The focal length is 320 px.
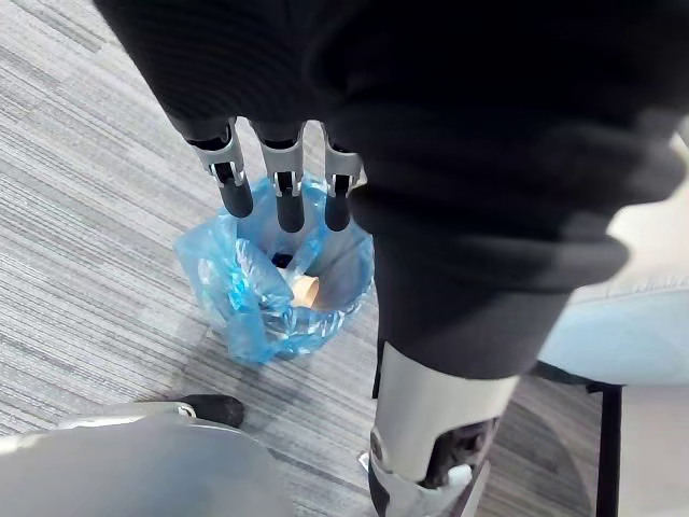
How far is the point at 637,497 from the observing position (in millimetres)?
765

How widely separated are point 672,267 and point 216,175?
649mm

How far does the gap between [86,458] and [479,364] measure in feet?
0.739

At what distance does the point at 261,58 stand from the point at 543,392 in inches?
39.69

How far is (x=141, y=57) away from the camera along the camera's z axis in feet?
0.240

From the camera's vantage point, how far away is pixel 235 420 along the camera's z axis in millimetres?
525

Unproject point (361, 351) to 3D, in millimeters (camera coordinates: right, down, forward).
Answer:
(17, 170, 666)

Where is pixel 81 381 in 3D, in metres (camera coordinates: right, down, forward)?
(-0.397, 0.165, 0.475)

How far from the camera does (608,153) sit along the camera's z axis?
49 mm

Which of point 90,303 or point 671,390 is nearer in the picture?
point 90,303

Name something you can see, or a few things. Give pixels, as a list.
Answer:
- brown scrap (304, 289)

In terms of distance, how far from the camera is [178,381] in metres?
0.522

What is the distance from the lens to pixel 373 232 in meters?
0.067

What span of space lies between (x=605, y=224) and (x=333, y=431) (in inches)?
24.73

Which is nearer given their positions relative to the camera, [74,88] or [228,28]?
[228,28]

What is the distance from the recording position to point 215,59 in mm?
69

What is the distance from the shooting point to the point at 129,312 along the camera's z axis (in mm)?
521

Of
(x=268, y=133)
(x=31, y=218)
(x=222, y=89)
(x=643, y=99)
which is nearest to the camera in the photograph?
(x=643, y=99)
